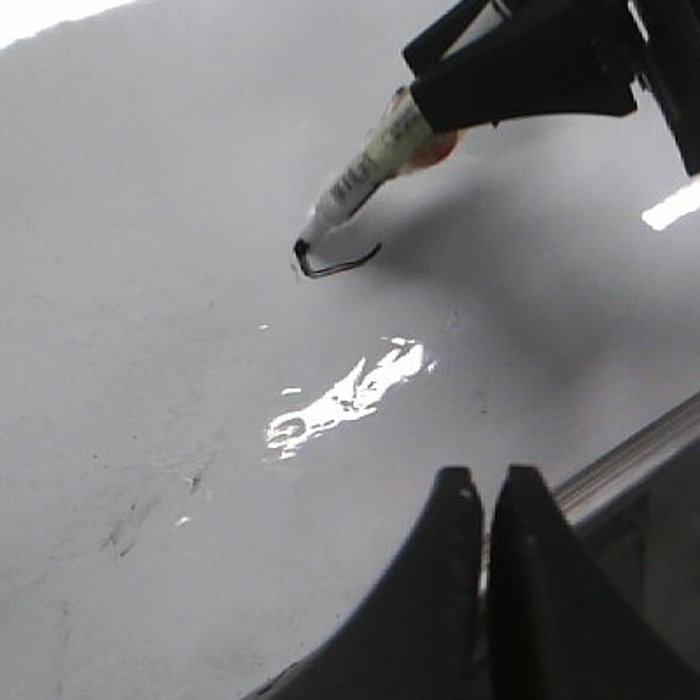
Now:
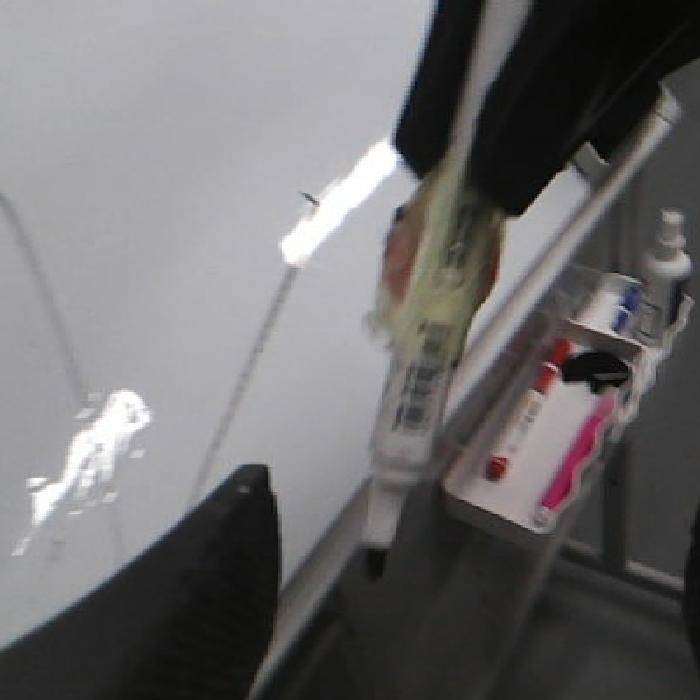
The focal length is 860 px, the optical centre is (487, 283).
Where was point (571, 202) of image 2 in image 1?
out of view
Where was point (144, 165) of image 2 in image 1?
hidden
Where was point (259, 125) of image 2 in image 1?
hidden
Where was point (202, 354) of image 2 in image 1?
[598, 211]
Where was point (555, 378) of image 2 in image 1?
out of view
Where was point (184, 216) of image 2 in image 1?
hidden
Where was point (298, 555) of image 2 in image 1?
[638, 426]
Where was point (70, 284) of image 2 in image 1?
hidden
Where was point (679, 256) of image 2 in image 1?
out of view
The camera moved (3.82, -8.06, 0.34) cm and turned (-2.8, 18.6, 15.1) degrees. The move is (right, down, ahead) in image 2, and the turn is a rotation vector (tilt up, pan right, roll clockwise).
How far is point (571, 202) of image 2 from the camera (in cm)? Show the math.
In image 1: out of view, so can't triangulate
Depth ≈ 59.9 cm
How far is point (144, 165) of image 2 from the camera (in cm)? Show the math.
In image 1: hidden, so can't triangulate
Depth ≈ 40.1 cm
